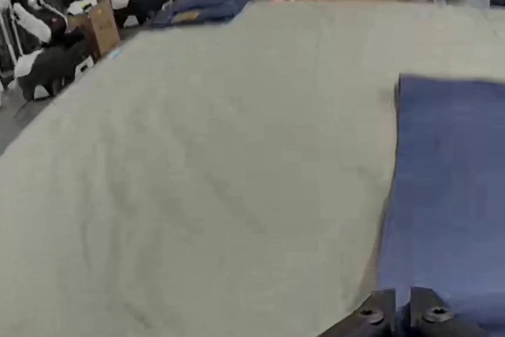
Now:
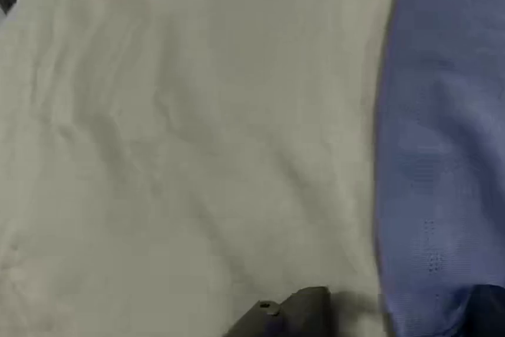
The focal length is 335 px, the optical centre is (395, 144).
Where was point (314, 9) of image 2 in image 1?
[326, 269]
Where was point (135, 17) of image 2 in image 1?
[181, 228]
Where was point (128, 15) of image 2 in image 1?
[174, 223]
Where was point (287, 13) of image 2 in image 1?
[309, 270]
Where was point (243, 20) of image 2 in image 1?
[278, 268]
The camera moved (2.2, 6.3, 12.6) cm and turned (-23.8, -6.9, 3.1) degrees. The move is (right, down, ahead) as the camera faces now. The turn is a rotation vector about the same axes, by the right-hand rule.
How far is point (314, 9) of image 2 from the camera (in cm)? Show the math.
Match in image 1: (326, 269)
Lens distortion: too large to triangulate
Depth ≈ 16.9 cm
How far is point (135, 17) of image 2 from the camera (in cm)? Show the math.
Match in image 1: (181, 228)
Lens distortion: too large to triangulate
Depth ≈ 19.2 cm
